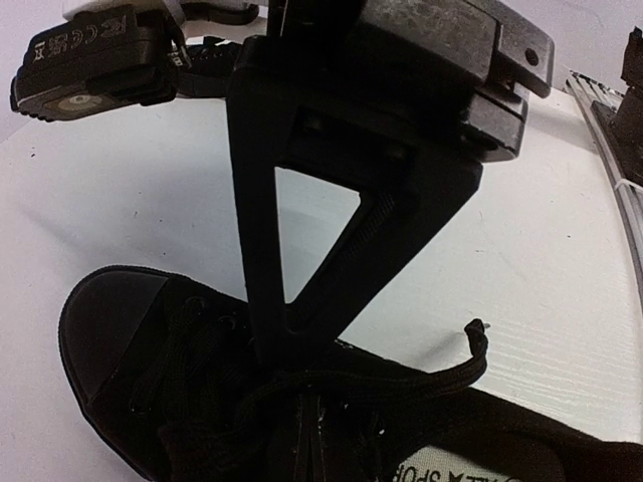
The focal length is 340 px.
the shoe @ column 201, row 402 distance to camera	10 centimeters
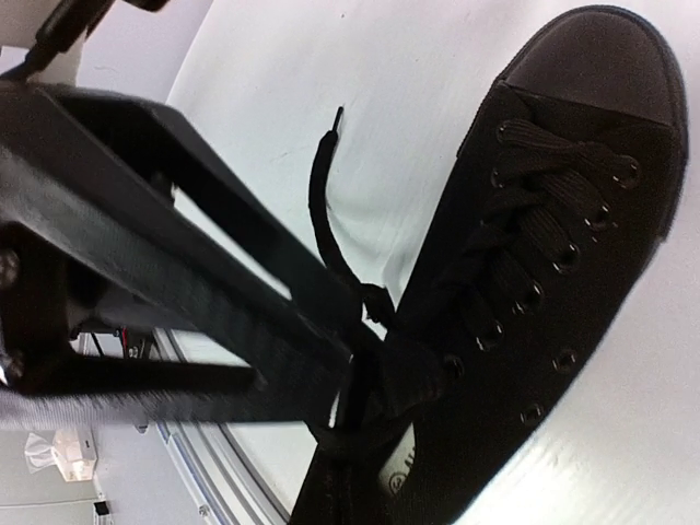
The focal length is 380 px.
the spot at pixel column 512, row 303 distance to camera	10 centimeters
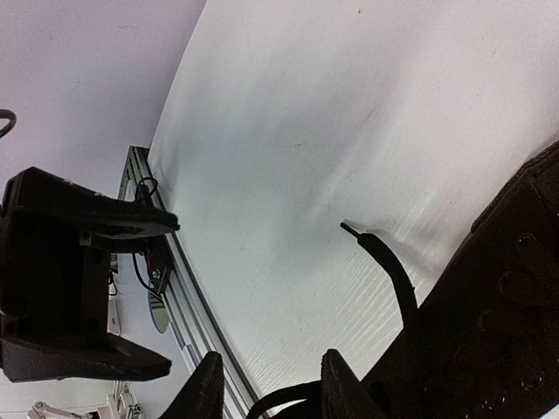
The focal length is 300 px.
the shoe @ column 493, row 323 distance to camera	9 centimeters
